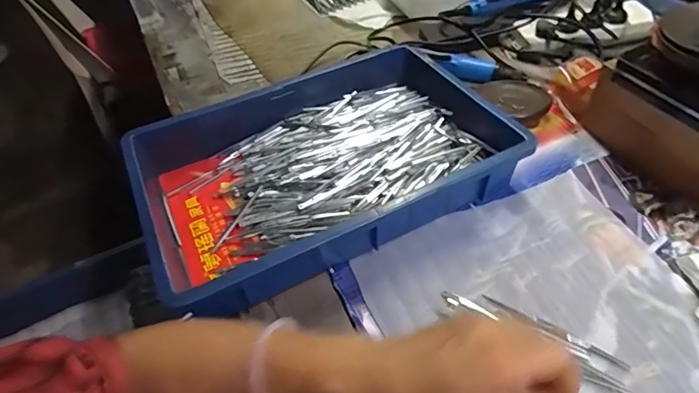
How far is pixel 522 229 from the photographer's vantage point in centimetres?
51.7

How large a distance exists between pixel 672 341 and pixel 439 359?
30.3 cm

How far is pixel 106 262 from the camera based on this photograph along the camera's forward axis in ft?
2.186

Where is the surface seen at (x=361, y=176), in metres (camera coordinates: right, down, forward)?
(0.015, -0.025, 0.555)

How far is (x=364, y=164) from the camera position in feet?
1.860

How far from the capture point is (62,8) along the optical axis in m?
1.512

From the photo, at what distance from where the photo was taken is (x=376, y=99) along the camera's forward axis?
26.26 inches

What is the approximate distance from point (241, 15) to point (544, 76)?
64.5 cm

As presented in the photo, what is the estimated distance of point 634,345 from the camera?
418 millimetres

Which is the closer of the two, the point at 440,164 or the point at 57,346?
the point at 57,346

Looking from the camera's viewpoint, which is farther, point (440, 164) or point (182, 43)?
point (182, 43)

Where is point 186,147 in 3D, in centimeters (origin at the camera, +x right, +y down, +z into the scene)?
(-22.5, -6.7, 61.4)

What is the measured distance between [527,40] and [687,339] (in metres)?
0.531

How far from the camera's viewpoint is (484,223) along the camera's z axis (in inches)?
20.75

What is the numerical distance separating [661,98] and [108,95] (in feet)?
4.422

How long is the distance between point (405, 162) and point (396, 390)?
35.1cm

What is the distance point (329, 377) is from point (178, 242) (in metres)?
0.330

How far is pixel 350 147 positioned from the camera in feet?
1.945

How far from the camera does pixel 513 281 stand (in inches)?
18.62

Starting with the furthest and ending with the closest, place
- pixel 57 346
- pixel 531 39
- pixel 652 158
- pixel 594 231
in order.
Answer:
pixel 531 39 > pixel 652 158 > pixel 594 231 > pixel 57 346

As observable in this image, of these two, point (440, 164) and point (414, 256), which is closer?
point (414, 256)

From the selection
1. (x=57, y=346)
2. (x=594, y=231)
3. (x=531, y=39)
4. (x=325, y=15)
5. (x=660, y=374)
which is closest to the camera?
(x=57, y=346)

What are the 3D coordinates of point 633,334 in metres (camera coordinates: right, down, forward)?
(0.270, 0.131, 0.423)
